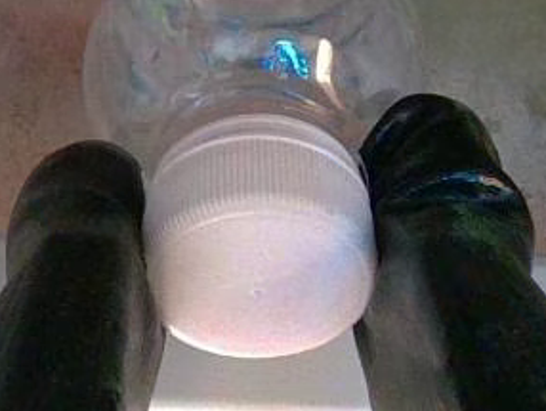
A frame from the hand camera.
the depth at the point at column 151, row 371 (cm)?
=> approx. 8.5 centimetres
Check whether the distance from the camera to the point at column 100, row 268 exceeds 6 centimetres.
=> yes
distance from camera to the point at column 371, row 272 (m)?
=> approx. 0.090 metres
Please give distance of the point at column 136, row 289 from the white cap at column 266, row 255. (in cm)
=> approx. 1.6 centimetres
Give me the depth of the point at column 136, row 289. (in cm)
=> approx. 7.9 centimetres
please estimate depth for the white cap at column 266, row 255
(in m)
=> approx. 0.088 metres
